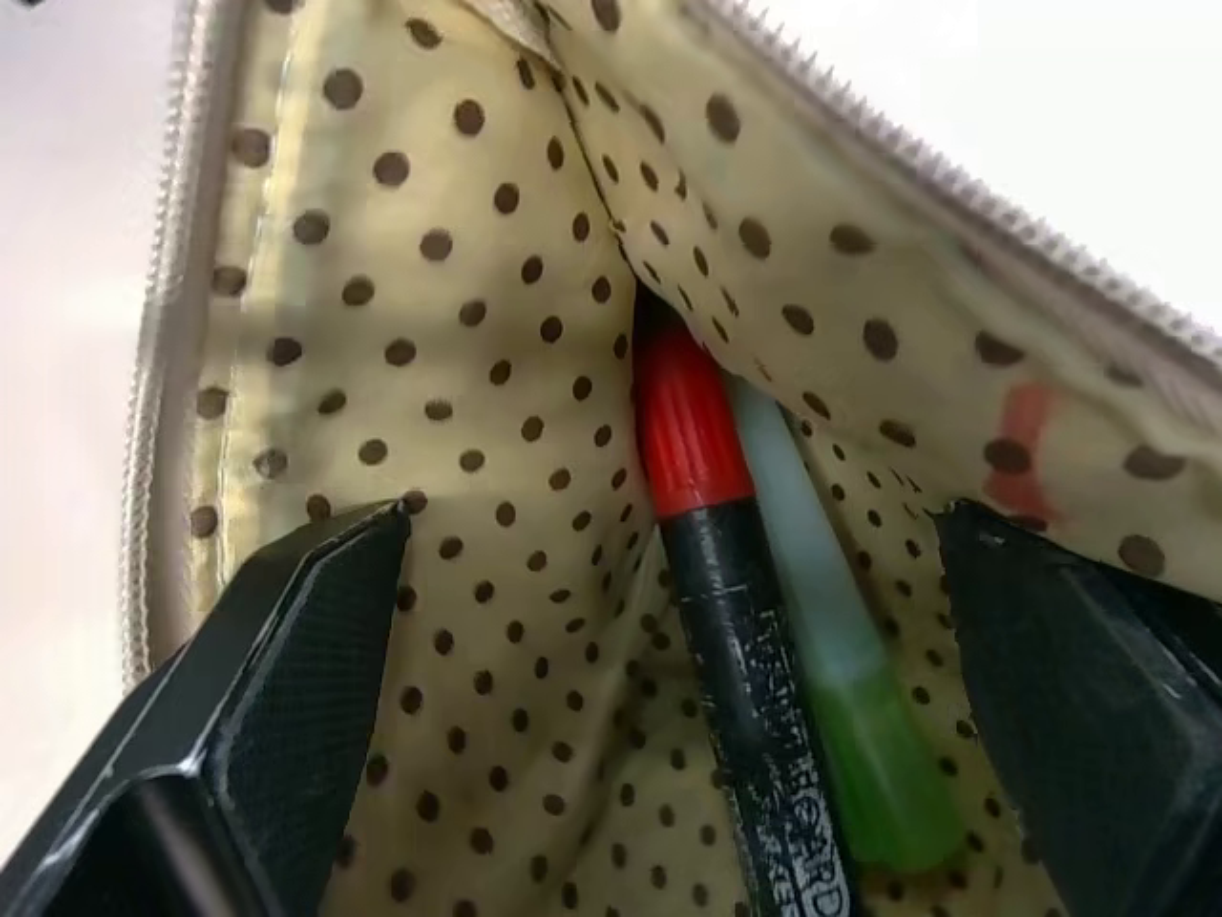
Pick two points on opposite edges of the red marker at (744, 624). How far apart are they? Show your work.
Physical size ≈ 1.6 cm
Endpoints: (687, 639), (784, 615)
Size in pixels = √((784 - 687)² + (639 - 615)²) = 100 px
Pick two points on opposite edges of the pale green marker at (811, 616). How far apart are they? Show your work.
Physical size ≈ 6.4 cm
Endpoints: (752, 479), (922, 870)
Size in pixels = √((922 - 752)² + (870 - 479)²) = 426 px
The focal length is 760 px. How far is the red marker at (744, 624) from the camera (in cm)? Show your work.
Distance from the camera = focal length · physical size / size in pixels = 760 · 1.6 / 100 = 12.2 cm
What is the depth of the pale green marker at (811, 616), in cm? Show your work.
Distance from the camera = focal length · physical size / size in pixels = 760 · 6.4 / 426 = 11.4 cm
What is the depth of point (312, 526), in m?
0.085
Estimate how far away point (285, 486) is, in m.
0.087
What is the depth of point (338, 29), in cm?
8.0
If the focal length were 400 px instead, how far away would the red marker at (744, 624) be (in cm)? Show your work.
Distance from the camera = focal length · physical size / size in pixels = 400 · 1.6 / 100 = 6.4 cm
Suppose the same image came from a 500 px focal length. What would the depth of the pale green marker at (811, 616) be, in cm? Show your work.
Distance from the camera = focal length · physical size / size in pixels = 500 · 6.4 / 426 = 7.5 cm
